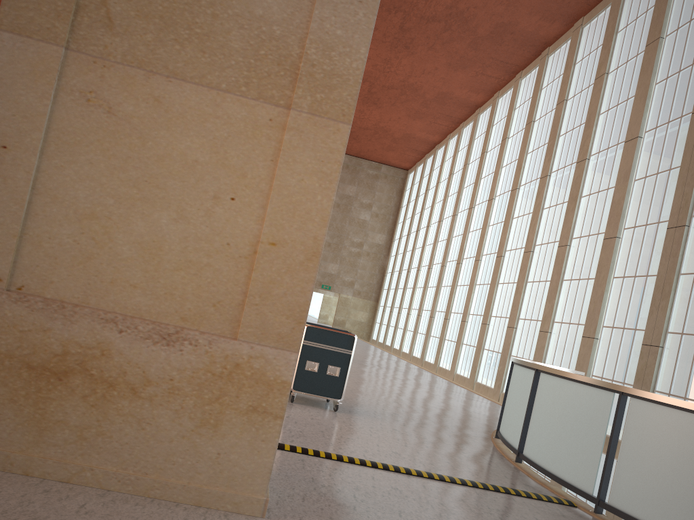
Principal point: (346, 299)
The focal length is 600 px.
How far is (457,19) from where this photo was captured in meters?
29.8

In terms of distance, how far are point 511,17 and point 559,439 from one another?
25.2 meters

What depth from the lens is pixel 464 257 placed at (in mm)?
36439

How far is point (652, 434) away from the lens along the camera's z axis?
24.6 feet

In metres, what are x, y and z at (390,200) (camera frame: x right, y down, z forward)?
(4.32, -9.98, 60.25)

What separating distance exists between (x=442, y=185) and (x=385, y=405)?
3443 centimetres

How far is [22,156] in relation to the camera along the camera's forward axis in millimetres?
4936

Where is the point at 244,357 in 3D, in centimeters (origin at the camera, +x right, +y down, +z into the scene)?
(-89, 50, 519)

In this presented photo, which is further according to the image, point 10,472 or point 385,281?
point 385,281

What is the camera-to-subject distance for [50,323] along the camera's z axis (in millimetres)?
4976

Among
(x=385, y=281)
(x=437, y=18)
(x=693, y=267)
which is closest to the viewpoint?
(x=693, y=267)

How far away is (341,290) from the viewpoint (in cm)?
5965

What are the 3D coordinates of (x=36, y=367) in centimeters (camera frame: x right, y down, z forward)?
(-256, 56, 496)

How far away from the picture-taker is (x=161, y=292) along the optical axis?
512 cm

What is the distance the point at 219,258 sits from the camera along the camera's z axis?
5.18 metres

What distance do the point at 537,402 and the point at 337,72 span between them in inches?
276

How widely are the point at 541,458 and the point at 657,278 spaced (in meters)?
10.5

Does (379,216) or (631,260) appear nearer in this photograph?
(631,260)

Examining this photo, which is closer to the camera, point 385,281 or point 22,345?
point 22,345

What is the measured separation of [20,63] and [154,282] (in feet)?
6.82

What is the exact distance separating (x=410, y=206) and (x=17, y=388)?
52623 mm

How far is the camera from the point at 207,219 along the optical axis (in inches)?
203

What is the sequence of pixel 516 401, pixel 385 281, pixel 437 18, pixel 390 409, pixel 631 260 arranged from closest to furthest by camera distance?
pixel 516 401
pixel 390 409
pixel 631 260
pixel 437 18
pixel 385 281
